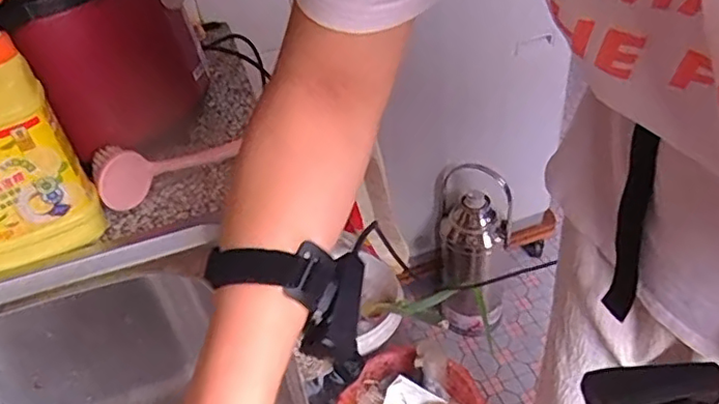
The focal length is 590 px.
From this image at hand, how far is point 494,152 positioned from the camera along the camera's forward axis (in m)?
1.257

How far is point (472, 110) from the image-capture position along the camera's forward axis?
119.8 centimetres

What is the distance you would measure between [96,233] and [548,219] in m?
1.165

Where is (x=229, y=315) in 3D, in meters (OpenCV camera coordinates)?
(-0.071, 0.062, 0.326)

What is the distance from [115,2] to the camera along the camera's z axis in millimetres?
585

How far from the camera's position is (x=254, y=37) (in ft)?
3.242

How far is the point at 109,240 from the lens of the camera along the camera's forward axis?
58.9 cm

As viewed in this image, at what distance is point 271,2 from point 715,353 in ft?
2.653

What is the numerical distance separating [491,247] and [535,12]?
0.472m

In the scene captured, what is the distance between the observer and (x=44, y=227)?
0.543 m

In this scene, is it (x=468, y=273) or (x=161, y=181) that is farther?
(x=468, y=273)

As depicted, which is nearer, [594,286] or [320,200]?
[320,200]

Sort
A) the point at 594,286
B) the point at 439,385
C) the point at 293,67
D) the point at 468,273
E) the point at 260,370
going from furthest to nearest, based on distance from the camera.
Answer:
the point at 468,273, the point at 439,385, the point at 594,286, the point at 293,67, the point at 260,370

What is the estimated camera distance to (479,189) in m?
1.241

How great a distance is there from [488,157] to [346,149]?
927 mm

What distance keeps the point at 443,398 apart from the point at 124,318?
0.652 metres

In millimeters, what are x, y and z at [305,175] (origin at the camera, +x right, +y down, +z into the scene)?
(-32, -16, 353)

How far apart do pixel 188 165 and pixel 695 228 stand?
1.616 ft

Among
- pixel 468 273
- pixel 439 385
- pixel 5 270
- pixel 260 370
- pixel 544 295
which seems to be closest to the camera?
pixel 260 370

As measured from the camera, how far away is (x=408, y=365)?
3.570ft

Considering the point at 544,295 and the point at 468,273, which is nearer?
the point at 468,273

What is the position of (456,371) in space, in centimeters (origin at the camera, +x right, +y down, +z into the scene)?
(17.7, 30.9, 108.5)

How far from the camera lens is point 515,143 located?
50.01 inches
